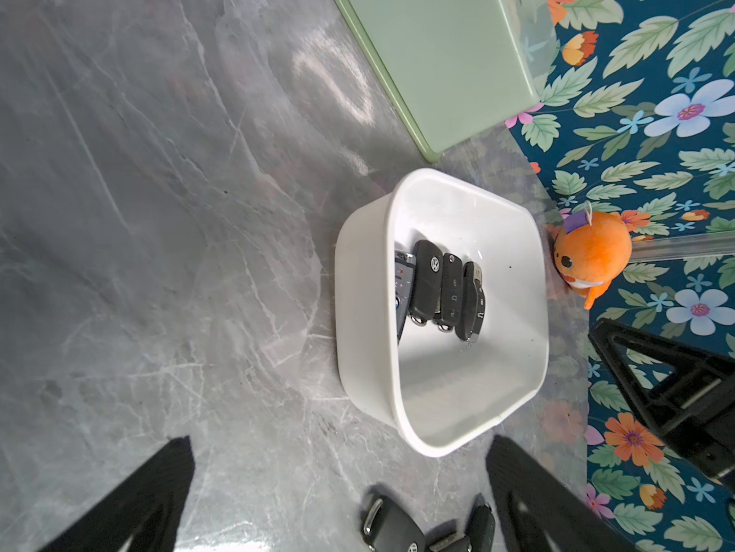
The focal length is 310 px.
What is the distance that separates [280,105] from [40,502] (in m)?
0.217

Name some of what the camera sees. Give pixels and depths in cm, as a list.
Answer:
- orange plush (593, 254): 49.6 cm

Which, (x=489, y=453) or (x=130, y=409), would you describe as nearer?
(x=489, y=453)

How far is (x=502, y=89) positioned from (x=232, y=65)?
0.194 meters

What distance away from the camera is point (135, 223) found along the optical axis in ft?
0.451

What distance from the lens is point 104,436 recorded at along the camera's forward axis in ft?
0.408

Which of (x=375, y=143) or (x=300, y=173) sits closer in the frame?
(x=300, y=173)

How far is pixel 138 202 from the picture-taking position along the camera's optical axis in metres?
0.139

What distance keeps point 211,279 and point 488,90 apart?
0.240 m

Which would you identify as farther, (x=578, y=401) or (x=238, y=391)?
(x=578, y=401)

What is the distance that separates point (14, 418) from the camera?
0.348 ft

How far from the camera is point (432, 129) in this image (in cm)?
28.7

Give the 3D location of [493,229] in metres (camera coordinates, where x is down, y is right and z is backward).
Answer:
(-0.043, 0.124, -0.317)

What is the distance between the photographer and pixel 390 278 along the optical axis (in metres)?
0.174

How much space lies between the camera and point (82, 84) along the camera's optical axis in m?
0.127

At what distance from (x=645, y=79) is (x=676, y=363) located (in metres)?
0.376

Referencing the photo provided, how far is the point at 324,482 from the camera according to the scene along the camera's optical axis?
7.92 inches

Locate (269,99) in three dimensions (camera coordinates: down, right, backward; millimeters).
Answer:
(-104, -63, -192)
